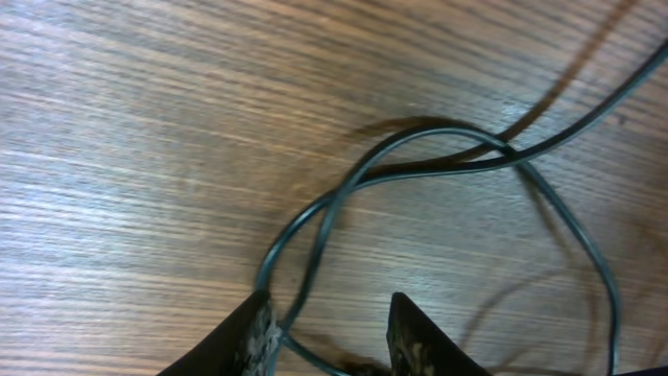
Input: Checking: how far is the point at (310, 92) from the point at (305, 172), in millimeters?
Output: That's roughly 23 millimeters.
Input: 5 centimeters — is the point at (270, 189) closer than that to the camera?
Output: Nope.
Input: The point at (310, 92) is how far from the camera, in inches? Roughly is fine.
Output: Somewhere near 4 inches.
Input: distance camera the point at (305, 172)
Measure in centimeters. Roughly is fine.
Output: Roughly 10 centimeters.
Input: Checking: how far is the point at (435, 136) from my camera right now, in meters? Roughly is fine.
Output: Roughly 0.10 meters.
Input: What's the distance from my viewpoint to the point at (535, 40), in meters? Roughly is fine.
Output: It's 0.09 meters away.
